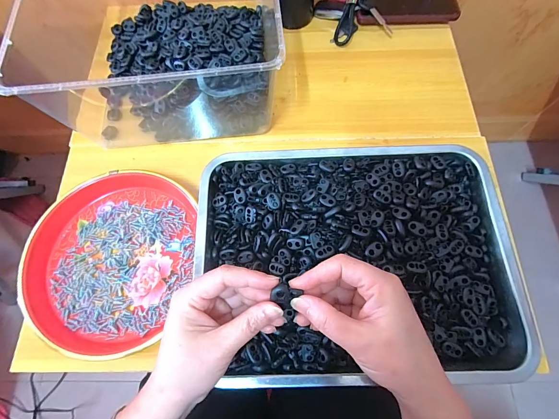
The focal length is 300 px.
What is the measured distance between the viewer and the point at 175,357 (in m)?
0.213

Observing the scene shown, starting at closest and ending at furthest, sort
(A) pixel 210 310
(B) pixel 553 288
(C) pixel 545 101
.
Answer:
(A) pixel 210 310, (C) pixel 545 101, (B) pixel 553 288

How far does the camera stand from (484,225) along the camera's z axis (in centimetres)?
36.8

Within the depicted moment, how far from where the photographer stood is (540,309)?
153.8 cm

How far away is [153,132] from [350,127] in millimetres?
299

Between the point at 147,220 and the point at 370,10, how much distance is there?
20.38 inches

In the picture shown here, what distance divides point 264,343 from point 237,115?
12.16 inches

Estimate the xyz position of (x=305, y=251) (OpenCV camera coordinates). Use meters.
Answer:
(0.029, 0.047, 0.339)

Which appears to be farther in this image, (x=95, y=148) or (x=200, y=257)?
(x=95, y=148)

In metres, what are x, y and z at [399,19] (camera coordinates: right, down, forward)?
(0.219, -0.345, 0.550)

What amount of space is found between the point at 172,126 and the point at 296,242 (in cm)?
26.3

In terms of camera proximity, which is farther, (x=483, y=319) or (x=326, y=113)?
(x=326, y=113)

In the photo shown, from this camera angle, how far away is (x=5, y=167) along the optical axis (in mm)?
1120

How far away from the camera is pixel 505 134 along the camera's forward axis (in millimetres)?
1057

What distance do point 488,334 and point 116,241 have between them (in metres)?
0.456

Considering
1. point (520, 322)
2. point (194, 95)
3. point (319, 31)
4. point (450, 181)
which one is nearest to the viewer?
point (520, 322)

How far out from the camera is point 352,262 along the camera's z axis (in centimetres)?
22.5

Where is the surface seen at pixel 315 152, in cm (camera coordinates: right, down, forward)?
(4.7, -7.5, 39.7)

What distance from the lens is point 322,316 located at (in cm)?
21.7

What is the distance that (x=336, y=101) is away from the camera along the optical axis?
1.573 ft

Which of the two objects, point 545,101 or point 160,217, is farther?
point 545,101

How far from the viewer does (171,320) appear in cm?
22.1

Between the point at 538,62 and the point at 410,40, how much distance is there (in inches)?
19.86
